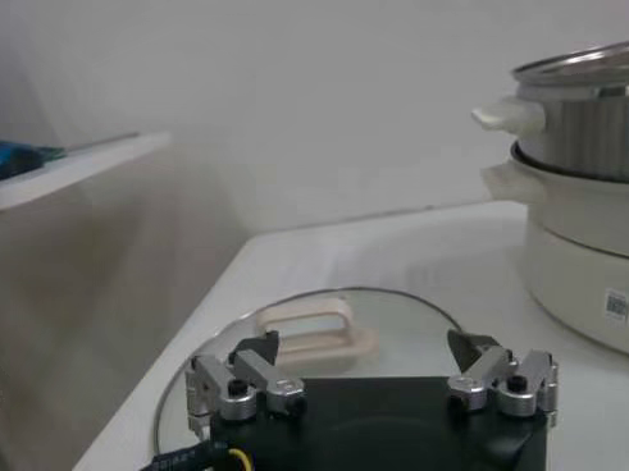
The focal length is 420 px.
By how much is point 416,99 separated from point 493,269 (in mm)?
307

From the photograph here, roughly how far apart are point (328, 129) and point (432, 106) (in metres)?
0.168

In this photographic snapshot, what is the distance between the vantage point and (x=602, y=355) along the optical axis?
32.0 centimetres

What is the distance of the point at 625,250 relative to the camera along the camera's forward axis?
0.280 meters

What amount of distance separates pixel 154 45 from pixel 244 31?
5.89 inches

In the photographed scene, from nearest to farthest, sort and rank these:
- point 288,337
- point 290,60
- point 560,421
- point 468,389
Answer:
point 468,389 → point 560,421 → point 288,337 → point 290,60

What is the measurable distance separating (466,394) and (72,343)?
39.33 inches

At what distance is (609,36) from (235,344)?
0.655 meters

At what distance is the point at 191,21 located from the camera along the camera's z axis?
2.175ft

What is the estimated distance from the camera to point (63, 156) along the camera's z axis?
58.5cm

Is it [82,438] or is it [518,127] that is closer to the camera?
[518,127]

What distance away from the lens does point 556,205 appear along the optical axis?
0.321 m

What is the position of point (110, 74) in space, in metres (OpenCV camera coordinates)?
(-0.334, -0.265, 0.714)

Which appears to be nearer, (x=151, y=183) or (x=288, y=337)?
(x=288, y=337)

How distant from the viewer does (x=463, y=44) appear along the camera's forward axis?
609 millimetres

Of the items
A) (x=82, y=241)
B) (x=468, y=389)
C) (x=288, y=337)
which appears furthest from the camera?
(x=82, y=241)

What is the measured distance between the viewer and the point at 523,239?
534 millimetres

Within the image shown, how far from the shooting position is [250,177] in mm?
740

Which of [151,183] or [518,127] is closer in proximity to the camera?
[518,127]

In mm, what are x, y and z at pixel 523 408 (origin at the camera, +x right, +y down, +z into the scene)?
(73, 61, 142)

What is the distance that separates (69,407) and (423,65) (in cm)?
106.7

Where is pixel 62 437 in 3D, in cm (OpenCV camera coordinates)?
(-61.8, 49.5, 106.2)

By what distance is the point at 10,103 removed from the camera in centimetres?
76.1
